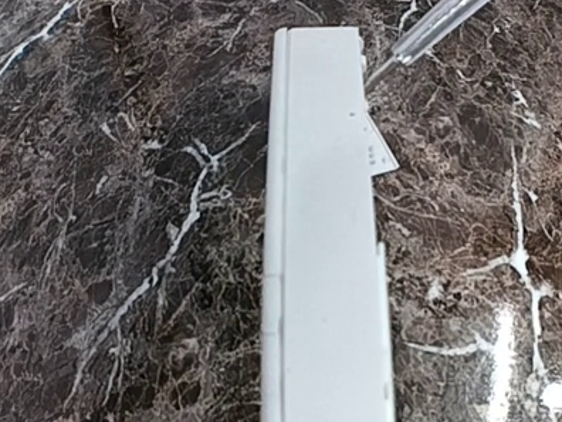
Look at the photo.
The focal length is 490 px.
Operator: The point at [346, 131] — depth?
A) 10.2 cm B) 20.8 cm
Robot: A
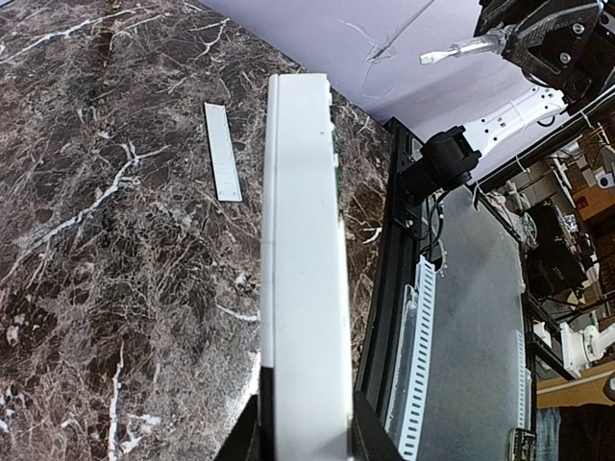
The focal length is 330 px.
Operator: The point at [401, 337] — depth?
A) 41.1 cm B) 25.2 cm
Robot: A
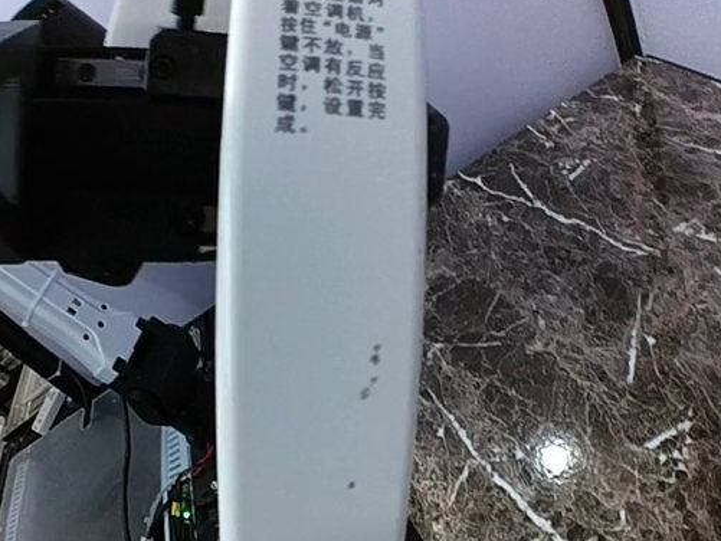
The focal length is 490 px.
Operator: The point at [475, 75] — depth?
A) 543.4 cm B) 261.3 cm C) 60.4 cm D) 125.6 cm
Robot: C
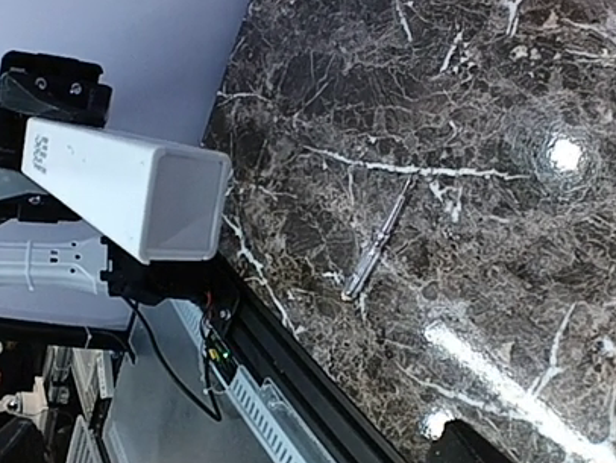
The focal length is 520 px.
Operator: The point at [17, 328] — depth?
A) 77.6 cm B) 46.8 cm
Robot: A
